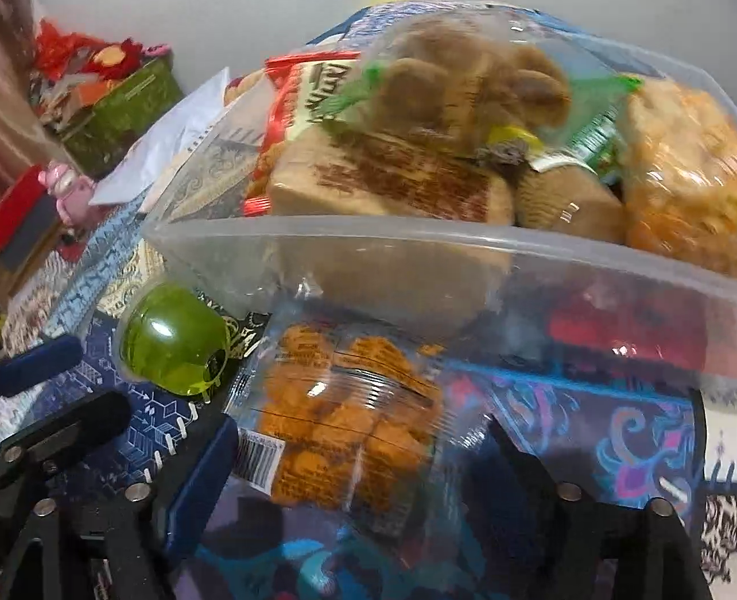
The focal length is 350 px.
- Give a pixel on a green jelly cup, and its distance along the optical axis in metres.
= (172, 341), 0.127m
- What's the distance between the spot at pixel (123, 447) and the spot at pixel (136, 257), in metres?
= 0.151
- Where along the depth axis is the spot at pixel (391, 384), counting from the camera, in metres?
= 0.104
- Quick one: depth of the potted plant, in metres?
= not in the image
